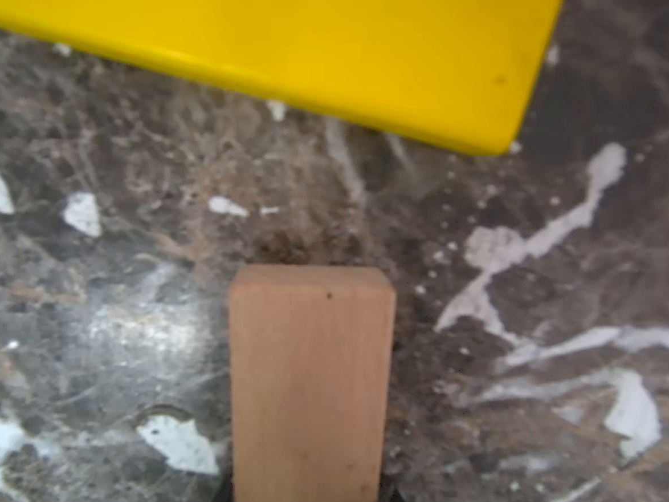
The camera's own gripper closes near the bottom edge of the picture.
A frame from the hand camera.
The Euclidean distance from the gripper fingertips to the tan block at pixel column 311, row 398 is 4 centimeters.
